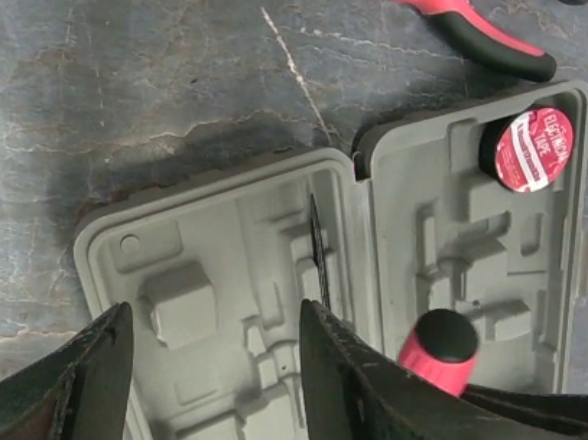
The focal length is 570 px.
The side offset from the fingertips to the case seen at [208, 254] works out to 0.4 centimeters left.
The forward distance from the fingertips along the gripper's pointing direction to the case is 7.7 centimeters.
